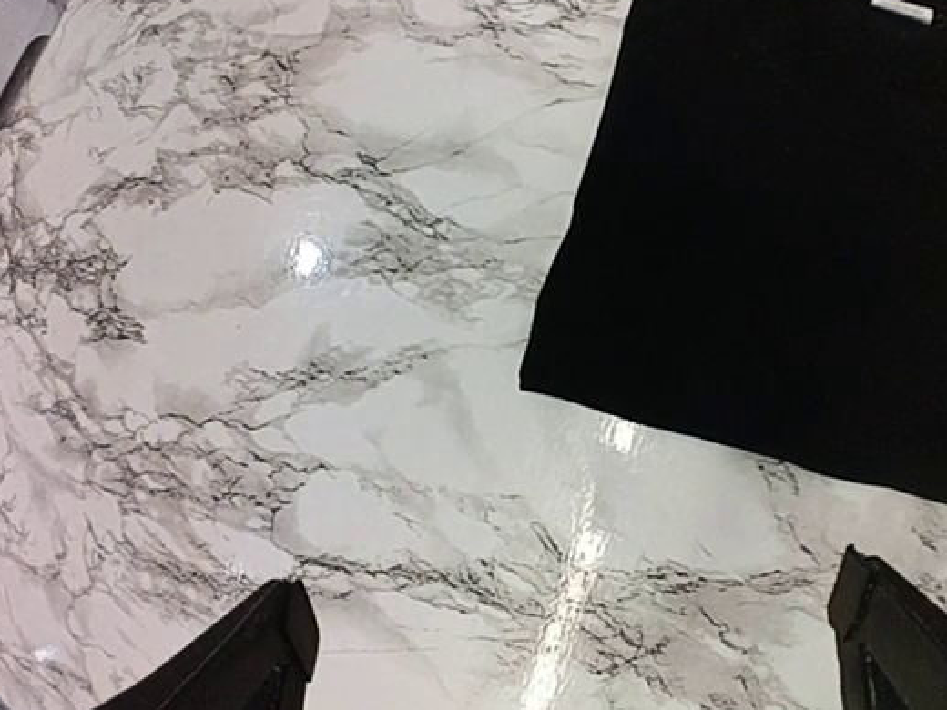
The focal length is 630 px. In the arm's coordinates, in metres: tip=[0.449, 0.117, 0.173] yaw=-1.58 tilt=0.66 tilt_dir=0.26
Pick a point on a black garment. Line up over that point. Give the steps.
Black garment: pixel (855, 257)
Going straight down, the gripper lands at: (637, 494)
Gap right in the picture ~ 0.093 m
Gap up in the picture ~ 0.092 m
Picture right, in the arm's axes = (cos(yaw), sin(yaw)) = (cos(-1.58), sin(-1.58)) = (-0.009, -1.000)
Picture up, in the arm's axes = (-sin(yaw), cos(yaw)) = (1.000, -0.009)
Move = gap right * picture right + gap up * picture up = 0.093 * (-0.009, -1.000) + 0.092 * (1.000, -0.009) = (0.091, -0.094) m
Target = tip + move = (0.449, 0.117) + (0.091, -0.094) = (0.540, 0.023) m
Length of the move = sqrt(0.091**2 + (-0.094)**2) = 0.131 m
Lined up before moving (within 0.02 m)? 0.131 >= 0.02, so no
